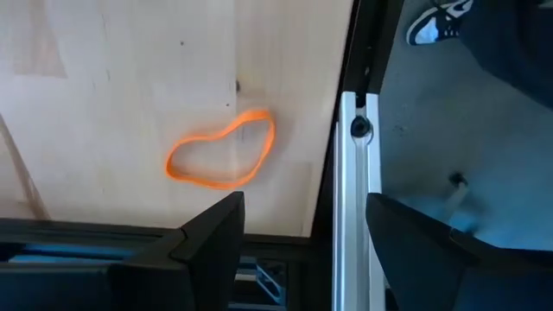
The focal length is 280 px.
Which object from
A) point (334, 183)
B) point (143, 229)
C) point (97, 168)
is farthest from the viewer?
point (143, 229)

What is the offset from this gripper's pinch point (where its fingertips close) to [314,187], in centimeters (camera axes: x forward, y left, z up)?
(7.0, -1.3, 0.0)

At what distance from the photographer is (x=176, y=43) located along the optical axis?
0.436 feet

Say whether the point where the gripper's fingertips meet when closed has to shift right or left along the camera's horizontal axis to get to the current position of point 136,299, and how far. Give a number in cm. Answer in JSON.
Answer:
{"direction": "left", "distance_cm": 3.0}

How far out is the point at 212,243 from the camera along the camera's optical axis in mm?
69

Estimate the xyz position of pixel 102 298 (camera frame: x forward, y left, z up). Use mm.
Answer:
(35, 22, -18)

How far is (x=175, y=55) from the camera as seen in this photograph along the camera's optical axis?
0.446 feet

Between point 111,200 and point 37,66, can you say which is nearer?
point 37,66

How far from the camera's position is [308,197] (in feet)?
0.603

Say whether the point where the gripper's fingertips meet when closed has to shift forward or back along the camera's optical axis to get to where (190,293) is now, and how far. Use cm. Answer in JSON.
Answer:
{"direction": "back", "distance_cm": 5.2}

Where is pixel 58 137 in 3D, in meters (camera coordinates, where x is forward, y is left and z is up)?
(0.161, 0.128, 0.012)

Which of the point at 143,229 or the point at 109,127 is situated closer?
the point at 109,127

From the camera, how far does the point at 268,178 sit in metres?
0.176

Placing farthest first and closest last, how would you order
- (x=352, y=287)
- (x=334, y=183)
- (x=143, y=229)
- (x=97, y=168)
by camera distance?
(x=143, y=229) > (x=97, y=168) > (x=334, y=183) > (x=352, y=287)

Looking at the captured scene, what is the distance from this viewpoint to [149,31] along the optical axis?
0.427ft

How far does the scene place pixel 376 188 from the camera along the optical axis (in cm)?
13.3

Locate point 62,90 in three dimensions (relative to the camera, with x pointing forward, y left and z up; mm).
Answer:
(146, 114, 36)

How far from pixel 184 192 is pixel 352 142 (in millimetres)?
112

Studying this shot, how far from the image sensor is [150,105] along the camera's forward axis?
150mm

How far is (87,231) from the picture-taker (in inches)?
7.59

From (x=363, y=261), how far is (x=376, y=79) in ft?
0.287

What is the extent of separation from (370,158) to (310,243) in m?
0.086

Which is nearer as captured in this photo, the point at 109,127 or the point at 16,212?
the point at 109,127

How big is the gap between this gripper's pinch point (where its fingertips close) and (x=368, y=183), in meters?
0.042

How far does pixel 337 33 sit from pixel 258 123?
0.061 m

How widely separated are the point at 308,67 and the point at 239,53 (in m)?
0.034

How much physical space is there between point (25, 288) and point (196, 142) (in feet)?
0.431
